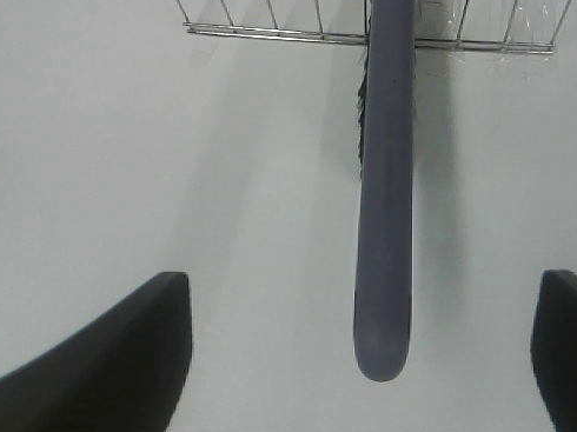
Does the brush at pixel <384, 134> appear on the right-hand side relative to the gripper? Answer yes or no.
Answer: yes
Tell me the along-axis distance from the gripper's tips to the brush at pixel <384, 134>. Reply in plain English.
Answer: Counting only the direction the gripper points, the brush at pixel <384, 134> is ahead of the jaw tips by 19 cm.
